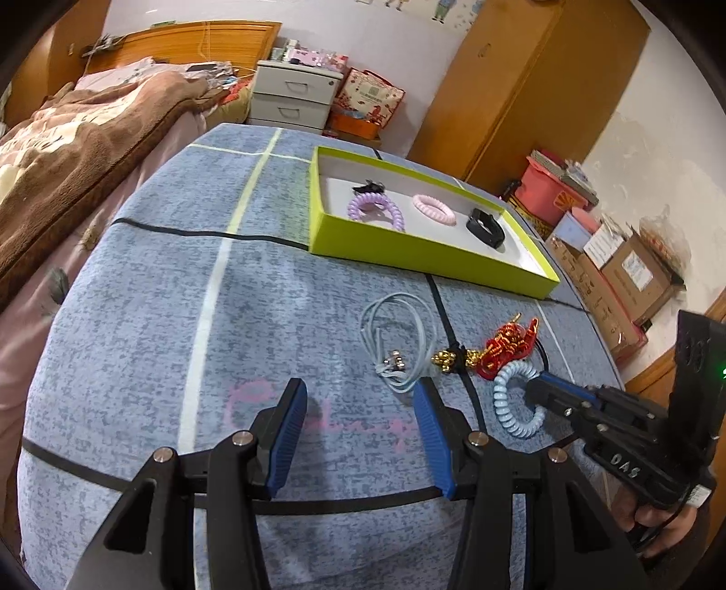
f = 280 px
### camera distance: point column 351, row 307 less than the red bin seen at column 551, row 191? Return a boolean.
true

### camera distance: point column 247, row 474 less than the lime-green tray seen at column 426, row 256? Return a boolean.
true

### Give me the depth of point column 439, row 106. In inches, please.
50 in

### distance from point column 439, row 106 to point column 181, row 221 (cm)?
169 cm

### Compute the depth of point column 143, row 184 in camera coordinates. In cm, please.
18 cm

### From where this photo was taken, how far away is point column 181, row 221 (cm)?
17 cm

